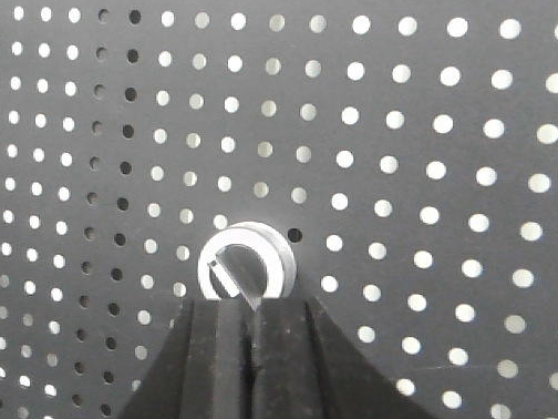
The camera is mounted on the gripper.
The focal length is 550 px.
> Estimate the camera's range to the silver knob @ (245,264). I need it in cm. A rough figure will do. Answer in a sentence.
The depth of the silver knob @ (245,264) is 21 cm.
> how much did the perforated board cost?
i can't tell what it cost from a photo.
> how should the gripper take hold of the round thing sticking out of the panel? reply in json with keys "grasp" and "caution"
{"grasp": "close the fingers on opposite sides of its rim", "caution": "grip gently and avoid pushing hard into the panel"}
> Checking: how far is the spot at (17,73) from the silver knob @ (245,264) (cm)? A rough figure will do. Answer in a sentence.
The distance of the spot at (17,73) from the silver knob @ (245,264) is about 14 cm.
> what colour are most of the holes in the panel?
white or light grey
> What's the depth of the spot at (202,353) in this frame (cm)? A rough figure will do. Answer in a sentence.
The spot at (202,353) has a depth from the camera of 9 cm.
> Work out whether the spot at (113,392) or the spot at (424,120) is the more distant one. Answer in a sentence.
Ranking the spot at (113,392) and the spot at (424,120) by depth, the farther comes out as the spot at (113,392).
